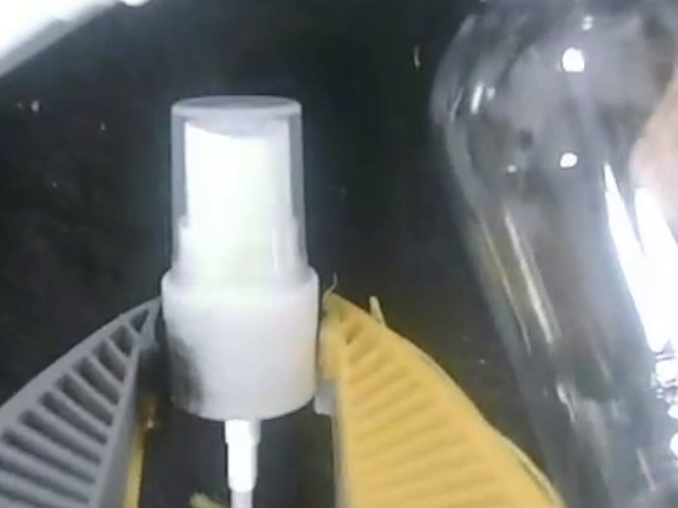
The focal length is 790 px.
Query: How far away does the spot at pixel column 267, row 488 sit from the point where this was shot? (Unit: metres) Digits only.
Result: 0.151
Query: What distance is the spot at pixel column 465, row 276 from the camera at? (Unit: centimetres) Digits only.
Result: 13.8
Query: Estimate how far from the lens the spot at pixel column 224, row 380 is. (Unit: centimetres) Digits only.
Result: 11.4
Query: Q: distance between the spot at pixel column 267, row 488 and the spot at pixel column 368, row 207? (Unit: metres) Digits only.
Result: 0.058
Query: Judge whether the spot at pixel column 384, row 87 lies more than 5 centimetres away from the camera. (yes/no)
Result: Yes.
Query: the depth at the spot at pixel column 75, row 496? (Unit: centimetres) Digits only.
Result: 9.1
